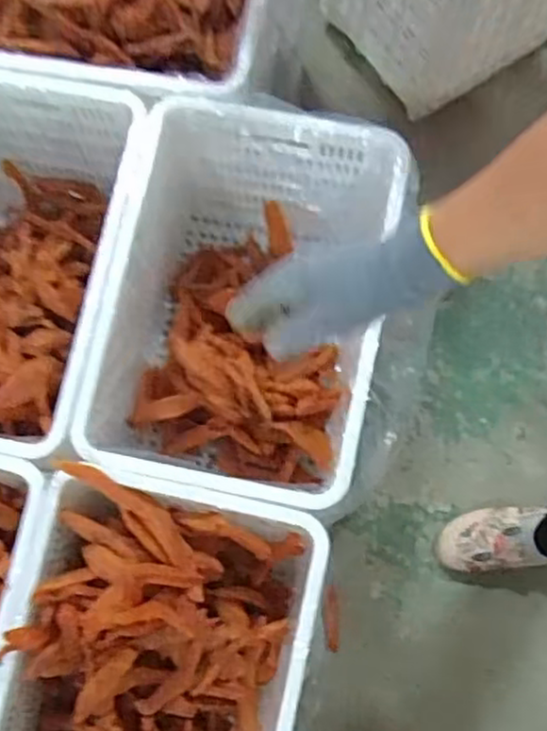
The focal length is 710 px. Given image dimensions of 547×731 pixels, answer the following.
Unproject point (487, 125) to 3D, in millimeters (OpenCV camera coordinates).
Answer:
(387, -426, 1413)

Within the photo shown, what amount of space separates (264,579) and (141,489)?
0.842 feet

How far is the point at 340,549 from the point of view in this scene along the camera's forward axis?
3.684 feet

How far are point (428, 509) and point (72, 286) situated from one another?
2.238 feet

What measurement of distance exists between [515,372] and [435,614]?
1.389 ft

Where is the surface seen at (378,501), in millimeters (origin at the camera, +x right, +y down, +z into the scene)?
(171, 226, 1157)

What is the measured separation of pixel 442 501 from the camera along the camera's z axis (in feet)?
3.80

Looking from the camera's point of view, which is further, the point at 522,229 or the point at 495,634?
the point at 495,634

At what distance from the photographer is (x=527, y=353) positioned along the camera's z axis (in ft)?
4.06

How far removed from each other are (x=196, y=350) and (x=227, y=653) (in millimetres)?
442

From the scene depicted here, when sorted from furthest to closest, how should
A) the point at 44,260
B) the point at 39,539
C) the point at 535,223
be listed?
the point at 44,260
the point at 39,539
the point at 535,223

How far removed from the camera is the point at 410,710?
105.1 centimetres

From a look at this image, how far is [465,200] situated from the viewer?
1.517 feet

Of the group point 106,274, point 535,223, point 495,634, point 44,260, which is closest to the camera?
point 535,223

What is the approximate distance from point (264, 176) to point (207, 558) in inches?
23.92

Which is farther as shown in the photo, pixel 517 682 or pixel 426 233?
pixel 517 682

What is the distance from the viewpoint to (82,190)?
49.78 inches

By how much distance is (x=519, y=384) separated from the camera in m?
1.23

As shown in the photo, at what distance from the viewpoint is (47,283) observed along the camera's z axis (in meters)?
1.16

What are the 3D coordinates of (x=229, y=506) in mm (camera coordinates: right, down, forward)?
(-56, 181, 884)

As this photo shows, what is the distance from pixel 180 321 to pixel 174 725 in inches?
24.00

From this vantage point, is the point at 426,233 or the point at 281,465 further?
the point at 281,465

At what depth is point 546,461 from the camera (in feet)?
3.85
